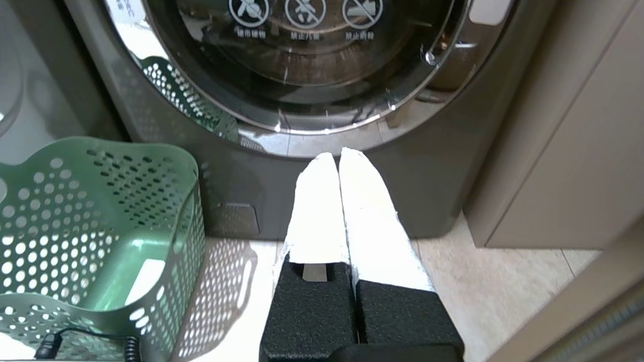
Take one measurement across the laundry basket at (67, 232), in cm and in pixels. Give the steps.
Actual size ≈ 33.3 cm
Endpoints: (54, 331), (80, 137)
Size in the image = √((80 − 54)² + (331 − 137)²) = 196 px
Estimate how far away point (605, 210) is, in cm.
76.5
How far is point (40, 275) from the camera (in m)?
0.680
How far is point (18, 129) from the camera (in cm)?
67.1
